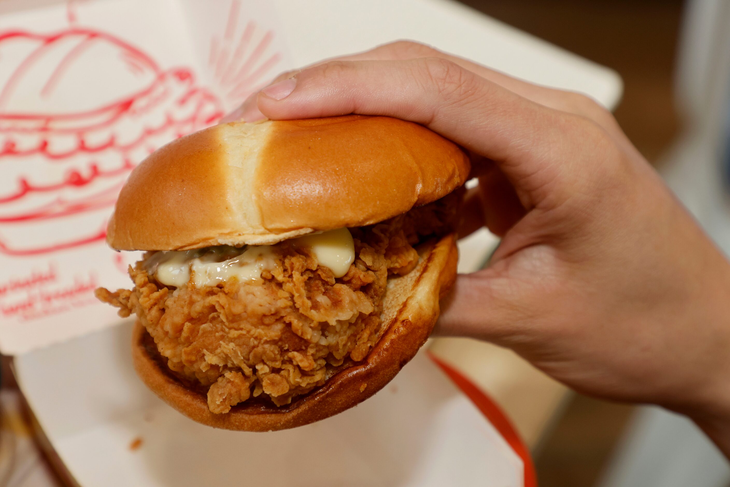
<question>Estimate the camera's range to the bottom bun at (349, 379). [centimetres]</question>
<answer>around 23.4 centimeters</answer>
<question>What is the true 3D distance from the bottom bun at (349, 379) to the point at (192, 316) in centimetres?</question>
<answer>around 4.7 centimeters</answer>
<question>Tell me the distance from the viewpoint to the point at (192, 316). [centimetres]</question>
<answer>around 22.6 centimeters</answer>
<question>Nearer to camera: the point at (87, 323), or the point at (578, 134)?</question>
<answer>the point at (578, 134)</answer>
<question>The point at (403, 415): less than 13 centimeters from camera? (Y/N)</question>
<answer>N</answer>
<question>What's the straight distance from the point at (87, 323) over to the point at (403, 415) in centimetres?</question>
<answer>around 12.8 centimeters</answer>
